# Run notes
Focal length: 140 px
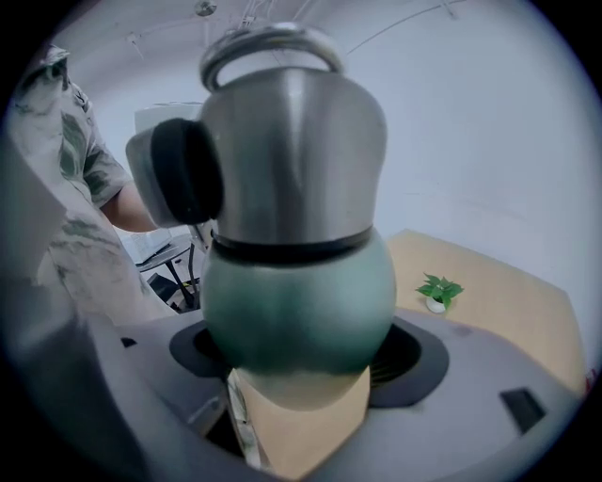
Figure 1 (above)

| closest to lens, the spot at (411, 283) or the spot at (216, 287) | The spot at (216, 287) |
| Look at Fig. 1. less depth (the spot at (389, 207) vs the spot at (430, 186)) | The spot at (430, 186) |
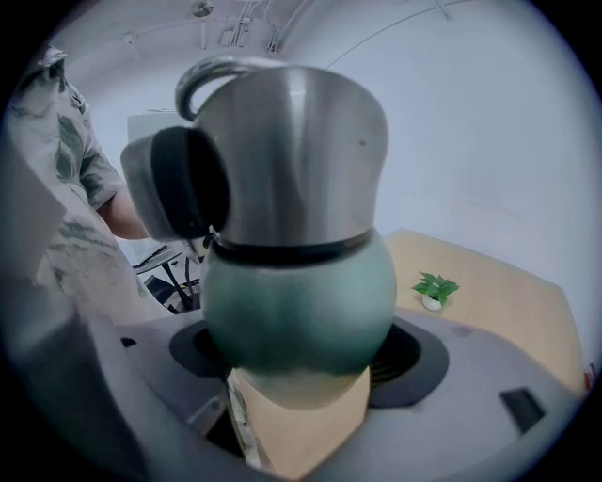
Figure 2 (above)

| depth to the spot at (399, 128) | 63.7 centimeters |
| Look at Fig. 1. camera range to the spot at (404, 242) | 64.6 centimeters |
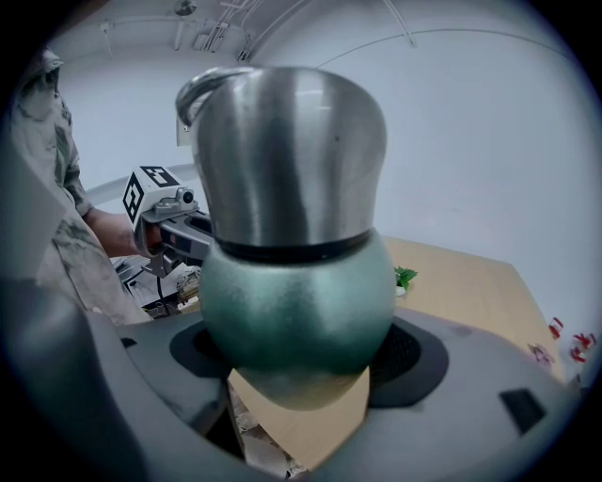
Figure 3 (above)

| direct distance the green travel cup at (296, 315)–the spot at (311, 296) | 1.2 centimeters |
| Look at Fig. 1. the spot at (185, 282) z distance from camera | 163.2 centimeters |
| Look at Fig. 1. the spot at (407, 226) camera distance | 81.1 centimeters |
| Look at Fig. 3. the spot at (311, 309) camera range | 6.4 centimeters |
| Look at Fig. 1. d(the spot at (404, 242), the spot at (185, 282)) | 246.4 centimeters |
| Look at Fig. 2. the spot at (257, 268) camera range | 7.4 centimeters |
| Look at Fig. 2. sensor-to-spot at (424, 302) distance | 30.2 centimeters |
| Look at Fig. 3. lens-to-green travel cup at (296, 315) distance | 6.3 centimeters |
